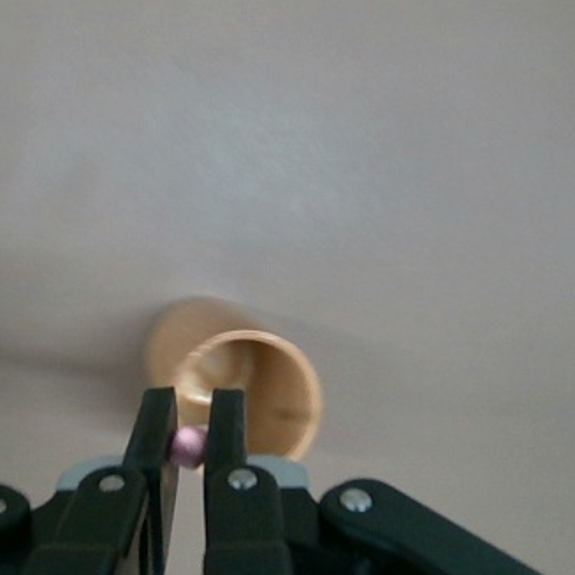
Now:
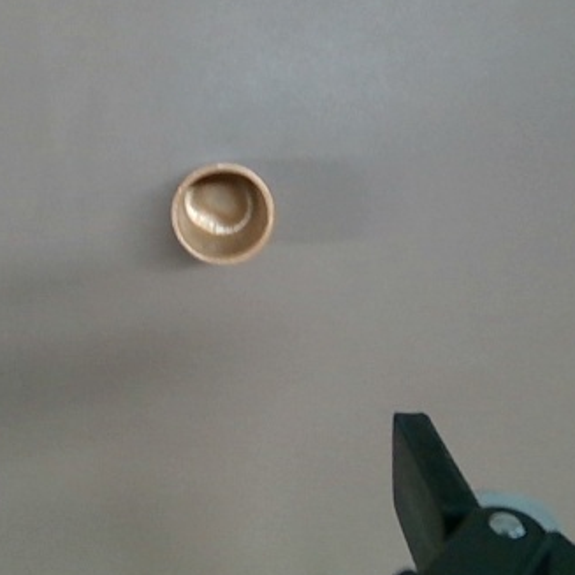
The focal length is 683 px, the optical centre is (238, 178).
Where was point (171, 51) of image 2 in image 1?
[208, 135]
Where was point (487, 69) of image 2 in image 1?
[574, 287]
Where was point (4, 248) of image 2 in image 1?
out of view
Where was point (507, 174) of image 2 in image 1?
[560, 424]
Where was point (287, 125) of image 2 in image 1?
[323, 281]
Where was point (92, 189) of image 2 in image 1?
[35, 283]
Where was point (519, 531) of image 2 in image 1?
on the gripper
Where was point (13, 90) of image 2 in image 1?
out of view
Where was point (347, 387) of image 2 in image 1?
out of view
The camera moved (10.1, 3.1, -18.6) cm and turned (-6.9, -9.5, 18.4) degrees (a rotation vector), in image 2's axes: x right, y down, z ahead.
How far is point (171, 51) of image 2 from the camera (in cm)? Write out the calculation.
Same point in image 1: (208, 135)
Lens distortion: small
With the camera's turn undone = (208, 135) rotated by (6.9, 9.5, -18.4) degrees = (295, 46)
Parallax in x = 295 − 171 = 124 px
Pixels from centre = 295 − 238 = 57 px
Depth = (focal length × move right − pixels from centre × move ahead) ÷ parallax = (683 × 10.1 − 57 × (-18.6)) ÷ 124 = (6898.3 − (-1060.2)) ÷ 124 = 7958.5 ÷ 124 = 64.2 cm
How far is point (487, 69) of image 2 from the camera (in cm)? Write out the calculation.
Same point in image 1: (574, 287)
Lens distortion: small
With the camera's turn undone = (574, 287) rotated by (6.9, 9.5, -18.4) degrees = (732, 70)
Parallax in x = 732 − 487 = 245 px
Pixels from centre = 732 − 238 = 494 px
Depth = (focal length × move right − pixels from centre × move ahead) ÷ parallax = (683 × 10.1 − 494 × (-18.6)) ÷ 245 = (6898.3 − (-9188.4)) ÷ 245 = 16086.7 ÷ 245 = 65.7 cm
